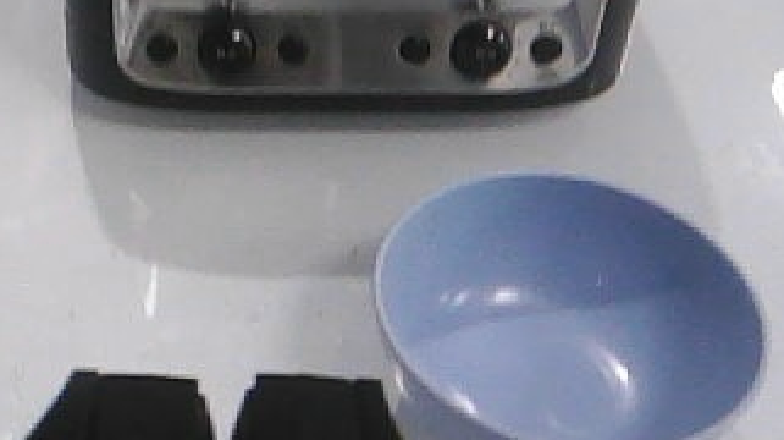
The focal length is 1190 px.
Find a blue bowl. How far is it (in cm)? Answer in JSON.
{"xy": [562, 316], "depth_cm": 47.8}
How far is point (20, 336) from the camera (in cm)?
47.8
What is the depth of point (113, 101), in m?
0.567
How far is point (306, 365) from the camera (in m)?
0.470
